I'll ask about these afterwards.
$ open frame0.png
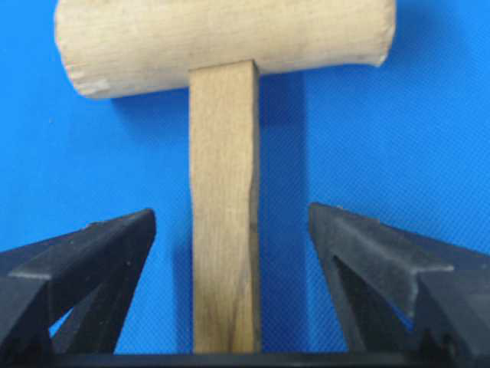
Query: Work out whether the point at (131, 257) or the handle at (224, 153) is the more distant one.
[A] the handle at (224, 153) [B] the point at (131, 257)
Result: A
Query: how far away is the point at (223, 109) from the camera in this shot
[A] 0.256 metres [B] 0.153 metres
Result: B
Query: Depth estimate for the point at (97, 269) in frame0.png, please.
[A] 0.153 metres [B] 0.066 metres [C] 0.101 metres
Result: C
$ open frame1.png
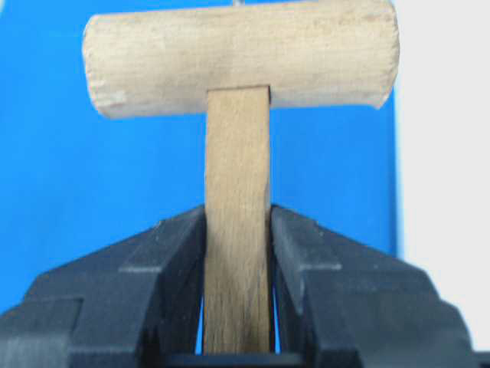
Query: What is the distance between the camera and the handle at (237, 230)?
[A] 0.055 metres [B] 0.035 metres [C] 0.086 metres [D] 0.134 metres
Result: D
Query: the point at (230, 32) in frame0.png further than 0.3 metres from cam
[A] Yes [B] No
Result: B
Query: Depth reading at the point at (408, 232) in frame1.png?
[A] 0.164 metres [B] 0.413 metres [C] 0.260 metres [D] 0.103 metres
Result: C
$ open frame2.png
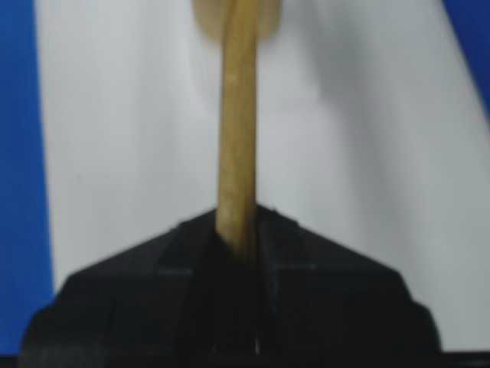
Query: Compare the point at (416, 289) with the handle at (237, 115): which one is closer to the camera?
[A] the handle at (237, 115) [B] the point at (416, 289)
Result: A
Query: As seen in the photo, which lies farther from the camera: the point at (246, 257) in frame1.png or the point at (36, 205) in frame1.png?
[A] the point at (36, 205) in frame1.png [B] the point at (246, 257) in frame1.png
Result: A
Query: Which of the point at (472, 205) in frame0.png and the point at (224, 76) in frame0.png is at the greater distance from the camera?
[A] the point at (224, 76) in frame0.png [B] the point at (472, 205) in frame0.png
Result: A
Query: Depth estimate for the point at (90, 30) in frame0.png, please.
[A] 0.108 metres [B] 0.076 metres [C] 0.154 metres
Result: C
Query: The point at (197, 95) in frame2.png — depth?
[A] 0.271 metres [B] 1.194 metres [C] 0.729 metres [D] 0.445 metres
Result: A
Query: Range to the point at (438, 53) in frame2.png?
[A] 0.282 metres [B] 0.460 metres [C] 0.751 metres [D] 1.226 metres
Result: A
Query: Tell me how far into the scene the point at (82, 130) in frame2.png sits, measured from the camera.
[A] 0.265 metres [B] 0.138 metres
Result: A
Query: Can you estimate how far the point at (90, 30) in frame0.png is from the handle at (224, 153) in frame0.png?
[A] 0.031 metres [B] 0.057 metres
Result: B
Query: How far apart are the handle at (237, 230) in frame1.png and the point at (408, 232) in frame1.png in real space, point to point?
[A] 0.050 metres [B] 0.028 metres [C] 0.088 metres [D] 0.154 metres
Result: D
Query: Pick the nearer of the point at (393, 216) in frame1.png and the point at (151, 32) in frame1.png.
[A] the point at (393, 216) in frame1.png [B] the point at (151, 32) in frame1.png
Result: B
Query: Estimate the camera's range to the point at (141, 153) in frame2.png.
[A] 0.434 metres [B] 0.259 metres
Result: B
